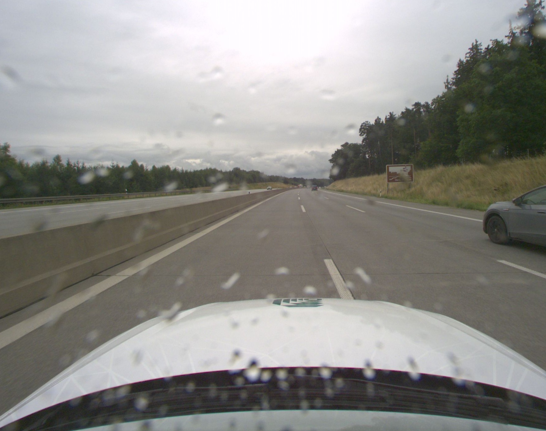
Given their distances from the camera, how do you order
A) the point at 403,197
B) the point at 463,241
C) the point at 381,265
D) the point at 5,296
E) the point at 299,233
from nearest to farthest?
the point at 5,296 < the point at 381,265 < the point at 463,241 < the point at 299,233 < the point at 403,197

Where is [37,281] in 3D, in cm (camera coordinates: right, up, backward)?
(-316, -86, -442)

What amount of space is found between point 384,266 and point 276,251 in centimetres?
250

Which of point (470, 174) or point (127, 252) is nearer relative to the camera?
point (127, 252)

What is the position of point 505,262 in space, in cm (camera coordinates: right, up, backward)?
(452, -89, -565)

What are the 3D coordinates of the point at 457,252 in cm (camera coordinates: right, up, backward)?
(414, -80, -658)

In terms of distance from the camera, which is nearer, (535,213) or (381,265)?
(381,265)

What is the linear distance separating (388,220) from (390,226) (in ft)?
6.37

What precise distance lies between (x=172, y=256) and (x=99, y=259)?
1430mm

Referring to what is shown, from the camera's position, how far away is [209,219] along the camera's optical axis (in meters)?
12.9

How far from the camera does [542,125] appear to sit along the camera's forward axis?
37.0 m

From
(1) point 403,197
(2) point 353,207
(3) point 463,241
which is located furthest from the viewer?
(1) point 403,197

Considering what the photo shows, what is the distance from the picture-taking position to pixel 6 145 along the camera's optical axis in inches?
2435

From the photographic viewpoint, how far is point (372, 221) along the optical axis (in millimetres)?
12184

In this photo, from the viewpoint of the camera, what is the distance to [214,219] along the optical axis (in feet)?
45.0

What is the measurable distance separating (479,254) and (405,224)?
16.9 ft

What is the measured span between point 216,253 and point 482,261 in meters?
5.52

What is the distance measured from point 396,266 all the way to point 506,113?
39988 mm

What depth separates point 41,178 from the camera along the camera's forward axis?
222 feet

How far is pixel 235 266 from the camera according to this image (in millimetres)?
5915

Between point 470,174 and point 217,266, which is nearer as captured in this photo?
point 217,266

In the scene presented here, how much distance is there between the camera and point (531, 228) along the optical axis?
20.9ft

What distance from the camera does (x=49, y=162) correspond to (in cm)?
8058
